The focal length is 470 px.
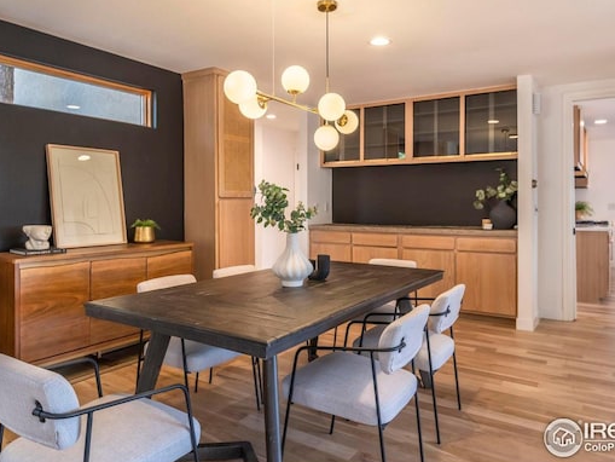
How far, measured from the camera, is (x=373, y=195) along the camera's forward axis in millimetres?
5870

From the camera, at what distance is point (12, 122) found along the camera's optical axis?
3148 millimetres

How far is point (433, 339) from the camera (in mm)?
2552

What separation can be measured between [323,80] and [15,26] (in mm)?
2510

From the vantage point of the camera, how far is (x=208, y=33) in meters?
3.26

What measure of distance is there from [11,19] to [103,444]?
2898 mm

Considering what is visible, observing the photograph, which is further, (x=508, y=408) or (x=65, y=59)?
(x=65, y=59)

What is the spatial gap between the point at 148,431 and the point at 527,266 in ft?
12.6

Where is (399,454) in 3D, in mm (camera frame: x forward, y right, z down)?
(2182, 420, 1019)

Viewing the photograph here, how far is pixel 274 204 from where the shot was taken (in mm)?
2337

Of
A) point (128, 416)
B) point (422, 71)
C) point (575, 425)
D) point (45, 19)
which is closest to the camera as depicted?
point (128, 416)

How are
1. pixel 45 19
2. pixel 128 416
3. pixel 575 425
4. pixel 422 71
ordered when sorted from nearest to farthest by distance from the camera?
1. pixel 128 416
2. pixel 575 425
3. pixel 45 19
4. pixel 422 71

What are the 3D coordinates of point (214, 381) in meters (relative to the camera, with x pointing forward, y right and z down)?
(3.11, -0.61, 0.98)

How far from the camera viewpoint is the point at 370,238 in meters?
5.25

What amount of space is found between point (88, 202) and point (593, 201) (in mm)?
8280

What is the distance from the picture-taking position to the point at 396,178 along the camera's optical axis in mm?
5711

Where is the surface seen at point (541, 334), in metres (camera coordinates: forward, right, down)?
(4.22, 2.09, 0.92)

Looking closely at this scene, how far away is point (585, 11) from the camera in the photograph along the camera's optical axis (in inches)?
112

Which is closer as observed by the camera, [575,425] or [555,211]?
[575,425]

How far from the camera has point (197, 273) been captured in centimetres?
431

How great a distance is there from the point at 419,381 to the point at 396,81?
283 centimetres

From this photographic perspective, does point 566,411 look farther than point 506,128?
No

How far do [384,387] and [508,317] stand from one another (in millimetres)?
3173
